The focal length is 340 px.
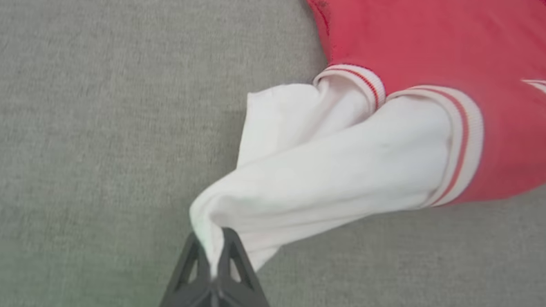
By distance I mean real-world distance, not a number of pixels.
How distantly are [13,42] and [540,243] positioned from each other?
1.031 feet

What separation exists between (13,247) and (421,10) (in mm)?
271

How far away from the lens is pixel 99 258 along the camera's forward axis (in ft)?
0.442

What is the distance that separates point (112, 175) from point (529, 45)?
0.283 m

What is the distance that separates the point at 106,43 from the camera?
189 mm

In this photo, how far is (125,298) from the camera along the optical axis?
131 mm

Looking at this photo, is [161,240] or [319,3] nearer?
[161,240]

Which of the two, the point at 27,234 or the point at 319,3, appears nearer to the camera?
the point at 27,234

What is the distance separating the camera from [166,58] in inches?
7.62

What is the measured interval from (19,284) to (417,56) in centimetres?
23.7

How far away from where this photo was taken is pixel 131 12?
0.680ft

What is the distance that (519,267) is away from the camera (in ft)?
0.618

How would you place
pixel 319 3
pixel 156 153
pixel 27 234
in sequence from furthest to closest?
pixel 319 3 → pixel 156 153 → pixel 27 234

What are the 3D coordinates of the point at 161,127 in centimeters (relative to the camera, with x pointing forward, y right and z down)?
(17.1, -5.8, -1.4)

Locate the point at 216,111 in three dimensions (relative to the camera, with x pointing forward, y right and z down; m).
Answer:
(0.183, -0.031, -0.023)

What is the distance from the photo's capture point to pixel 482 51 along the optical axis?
23.7 cm

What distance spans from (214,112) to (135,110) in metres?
0.042

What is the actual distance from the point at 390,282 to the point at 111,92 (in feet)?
0.559

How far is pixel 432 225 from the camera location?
0.185 m

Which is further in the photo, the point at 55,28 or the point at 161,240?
the point at 55,28

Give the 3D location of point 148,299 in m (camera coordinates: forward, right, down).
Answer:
(0.134, -0.052, 0.062)

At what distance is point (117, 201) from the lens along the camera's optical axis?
14.7 cm

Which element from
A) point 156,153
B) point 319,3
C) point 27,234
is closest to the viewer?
point 27,234
